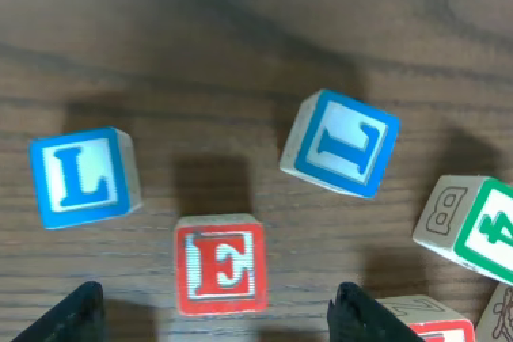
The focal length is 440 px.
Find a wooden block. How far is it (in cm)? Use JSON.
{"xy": [485, 225], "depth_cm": 15.1}
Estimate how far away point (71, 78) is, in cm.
17.8
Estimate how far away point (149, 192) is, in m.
0.18
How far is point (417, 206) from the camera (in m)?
0.18
